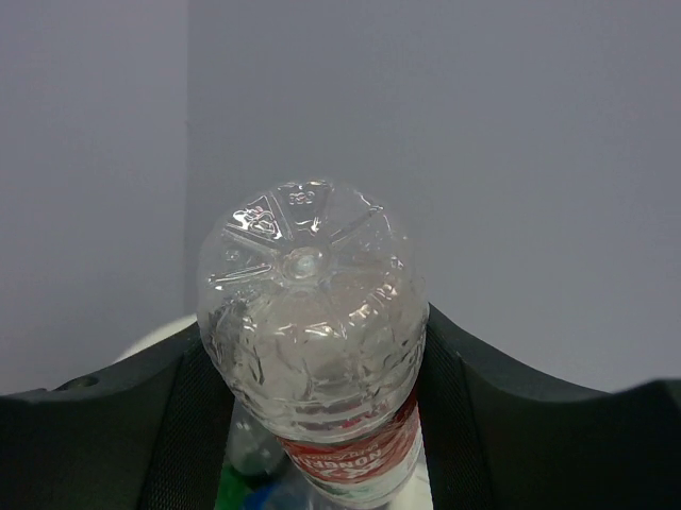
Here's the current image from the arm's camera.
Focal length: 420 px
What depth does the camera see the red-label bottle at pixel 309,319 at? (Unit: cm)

9.5 centimetres

